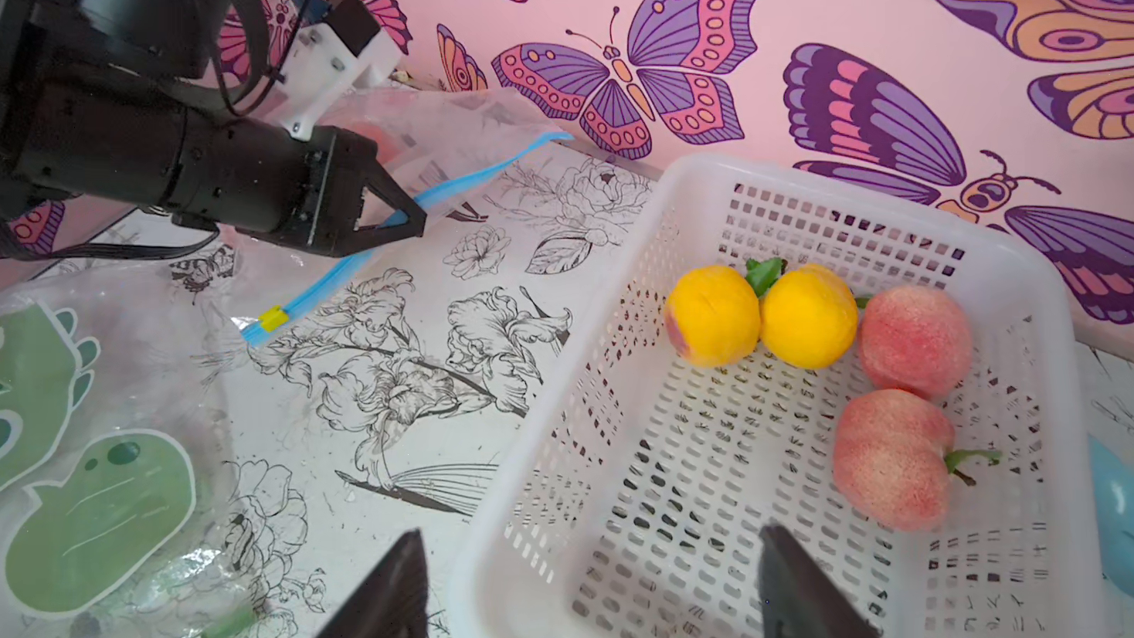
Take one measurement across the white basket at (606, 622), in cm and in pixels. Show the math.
Physical size ≈ 29.4 cm
Edges: (516, 445), (1086, 445)
Size in pixels = 1086 - 516 = 570 px
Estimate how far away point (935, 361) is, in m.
0.341
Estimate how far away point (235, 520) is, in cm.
36.1
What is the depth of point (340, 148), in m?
0.287
